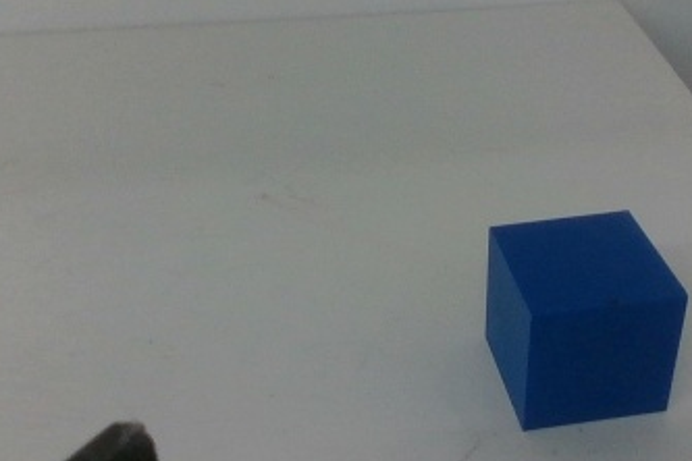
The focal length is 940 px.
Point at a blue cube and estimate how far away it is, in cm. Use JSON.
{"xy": [584, 295], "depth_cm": 29.4}
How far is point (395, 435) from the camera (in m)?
0.32
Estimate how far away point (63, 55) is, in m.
0.58
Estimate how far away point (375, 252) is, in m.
0.40
